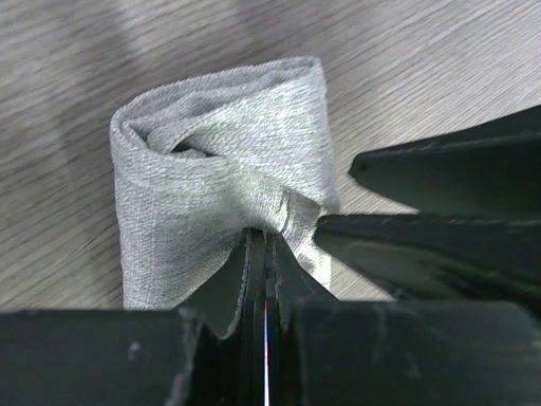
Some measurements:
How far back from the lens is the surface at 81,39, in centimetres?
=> About 10.5 cm from the camera.
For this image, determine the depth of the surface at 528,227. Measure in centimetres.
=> Around 8.7 cm.
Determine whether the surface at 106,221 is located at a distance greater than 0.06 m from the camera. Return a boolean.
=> True
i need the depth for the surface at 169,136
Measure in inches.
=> I'd estimate 4.1 in.
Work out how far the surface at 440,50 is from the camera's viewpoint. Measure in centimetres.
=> Approximately 18.9 cm.
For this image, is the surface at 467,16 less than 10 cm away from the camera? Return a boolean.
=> False
